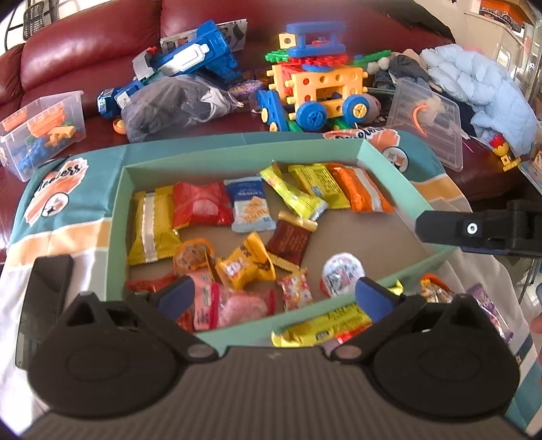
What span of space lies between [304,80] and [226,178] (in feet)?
0.981

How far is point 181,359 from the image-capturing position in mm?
57

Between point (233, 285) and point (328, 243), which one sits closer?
point (233, 285)

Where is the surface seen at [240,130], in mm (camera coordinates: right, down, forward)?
(-79, -207, 571)

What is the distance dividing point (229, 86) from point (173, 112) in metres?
0.236

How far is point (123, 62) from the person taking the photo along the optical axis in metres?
0.682

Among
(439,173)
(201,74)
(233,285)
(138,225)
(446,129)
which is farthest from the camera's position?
(446,129)

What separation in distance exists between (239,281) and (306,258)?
0.091 meters

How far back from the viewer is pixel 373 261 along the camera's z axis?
0.290 m

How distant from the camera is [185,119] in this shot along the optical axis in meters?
0.545

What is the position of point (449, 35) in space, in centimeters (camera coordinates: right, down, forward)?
(109.0, -113.0, 95.2)

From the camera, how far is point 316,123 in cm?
52.2

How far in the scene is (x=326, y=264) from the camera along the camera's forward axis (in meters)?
0.258

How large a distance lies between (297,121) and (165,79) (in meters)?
0.358

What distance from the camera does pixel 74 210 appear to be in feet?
0.981

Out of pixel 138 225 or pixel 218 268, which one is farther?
pixel 138 225

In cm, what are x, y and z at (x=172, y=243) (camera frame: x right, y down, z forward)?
(-11.4, 3.0, 26.7)

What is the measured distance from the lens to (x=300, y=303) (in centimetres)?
22.9

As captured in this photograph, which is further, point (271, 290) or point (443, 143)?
point (443, 143)

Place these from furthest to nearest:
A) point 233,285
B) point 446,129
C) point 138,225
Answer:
1. point 446,129
2. point 138,225
3. point 233,285

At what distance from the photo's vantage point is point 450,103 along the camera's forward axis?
75.2 cm

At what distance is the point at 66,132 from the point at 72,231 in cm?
45.2

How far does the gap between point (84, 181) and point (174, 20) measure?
2.471 feet
